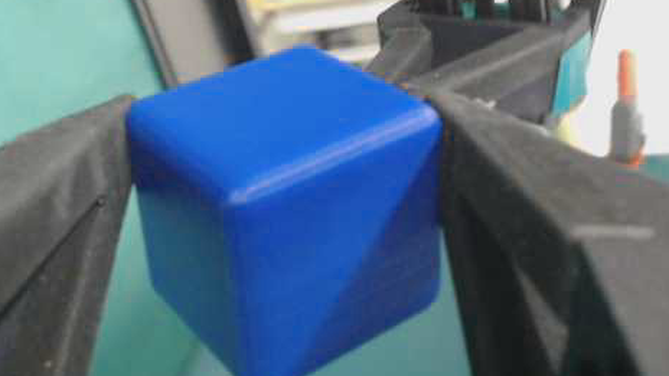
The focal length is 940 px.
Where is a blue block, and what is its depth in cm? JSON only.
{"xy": [287, 166], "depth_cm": 13.9}
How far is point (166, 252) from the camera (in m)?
0.160
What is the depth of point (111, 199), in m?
0.146
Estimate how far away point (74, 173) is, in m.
0.124
